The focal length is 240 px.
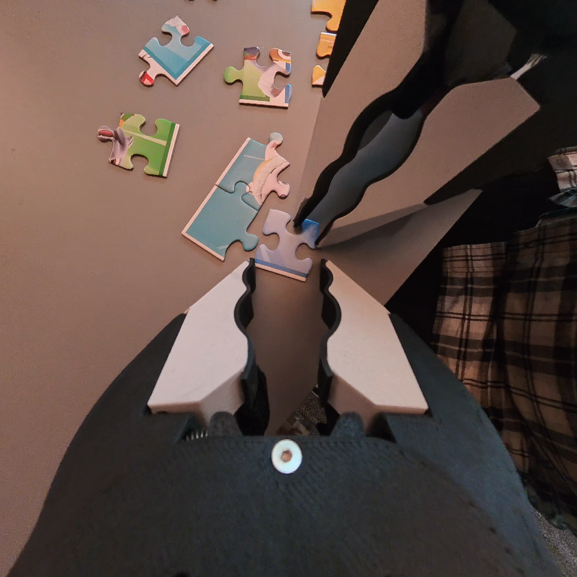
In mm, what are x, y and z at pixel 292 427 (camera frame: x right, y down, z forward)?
(3, 87, 152)

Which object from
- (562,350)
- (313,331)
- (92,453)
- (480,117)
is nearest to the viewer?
(92,453)

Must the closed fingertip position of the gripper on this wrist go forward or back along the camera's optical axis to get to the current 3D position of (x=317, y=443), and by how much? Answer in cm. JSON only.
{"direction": "back", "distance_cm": 10.1}

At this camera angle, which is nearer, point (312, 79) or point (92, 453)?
point (92, 453)

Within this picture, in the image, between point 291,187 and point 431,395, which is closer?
point 431,395

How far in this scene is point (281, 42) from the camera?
0.165 metres

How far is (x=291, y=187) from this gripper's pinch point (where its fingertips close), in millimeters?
52

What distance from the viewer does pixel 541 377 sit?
21.7 cm

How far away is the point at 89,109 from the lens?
159 mm

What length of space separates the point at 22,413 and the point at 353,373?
0.200 metres

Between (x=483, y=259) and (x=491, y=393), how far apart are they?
147 millimetres

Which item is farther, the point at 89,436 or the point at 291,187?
the point at 291,187

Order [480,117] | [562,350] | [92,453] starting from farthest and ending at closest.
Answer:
[562,350], [480,117], [92,453]

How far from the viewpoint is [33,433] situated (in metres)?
0.145

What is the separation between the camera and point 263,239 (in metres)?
0.156

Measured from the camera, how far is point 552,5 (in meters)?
0.065

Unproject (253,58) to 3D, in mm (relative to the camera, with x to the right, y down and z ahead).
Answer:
(-23, -155, 163)

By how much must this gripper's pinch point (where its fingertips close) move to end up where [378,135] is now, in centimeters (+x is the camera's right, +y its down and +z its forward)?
(6.0, -8.7, 1.0)

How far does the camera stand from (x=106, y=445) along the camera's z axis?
5.4 cm

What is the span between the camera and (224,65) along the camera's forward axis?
16.3 centimetres

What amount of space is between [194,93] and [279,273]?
13.4cm

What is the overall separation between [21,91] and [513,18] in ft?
0.861

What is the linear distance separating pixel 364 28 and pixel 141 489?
0.498 feet

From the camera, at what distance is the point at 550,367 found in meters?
0.211

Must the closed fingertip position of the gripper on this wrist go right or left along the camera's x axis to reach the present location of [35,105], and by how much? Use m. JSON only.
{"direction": "left", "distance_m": 0.166}

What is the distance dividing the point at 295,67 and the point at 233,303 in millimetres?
171

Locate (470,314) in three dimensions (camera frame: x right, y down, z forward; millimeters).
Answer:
(202, 29, 268)
